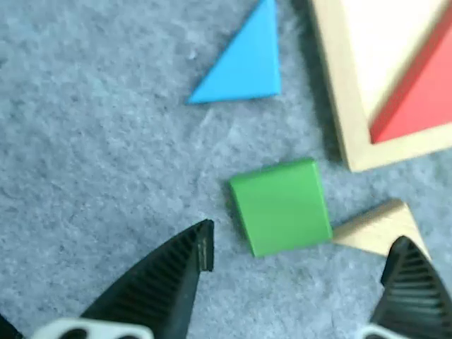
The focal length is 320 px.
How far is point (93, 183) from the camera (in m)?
0.136
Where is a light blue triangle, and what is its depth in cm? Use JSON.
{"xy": [241, 63], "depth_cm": 11.3}
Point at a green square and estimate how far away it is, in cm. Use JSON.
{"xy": [282, 205], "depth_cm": 13.1}
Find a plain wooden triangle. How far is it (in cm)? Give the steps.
Location: (376, 227)
Edge pixels: (380, 255), (384, 202)
Apparent size = sqrt((384 - 380)^2 + (255 - 202)^2) = 53 px
Real size: about 2.3 cm
Depth = focal length * real size / apparent size = 320 * 2.3 / 53 = 13.9 cm
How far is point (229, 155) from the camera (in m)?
0.134
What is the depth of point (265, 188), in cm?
12.9
